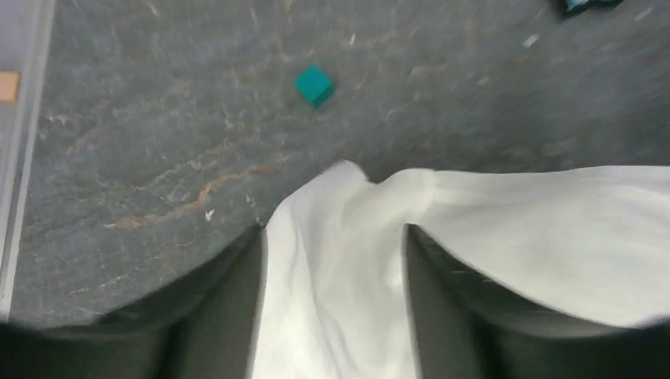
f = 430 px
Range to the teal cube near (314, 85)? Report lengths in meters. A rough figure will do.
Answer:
0.36
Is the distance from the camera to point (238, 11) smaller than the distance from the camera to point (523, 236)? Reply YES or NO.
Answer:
NO.
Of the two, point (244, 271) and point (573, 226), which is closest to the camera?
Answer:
point (244, 271)
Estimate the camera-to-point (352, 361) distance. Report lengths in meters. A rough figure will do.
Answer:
0.33
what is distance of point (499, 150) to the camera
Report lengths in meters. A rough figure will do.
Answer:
0.36
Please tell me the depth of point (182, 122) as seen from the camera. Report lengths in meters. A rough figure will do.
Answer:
0.40
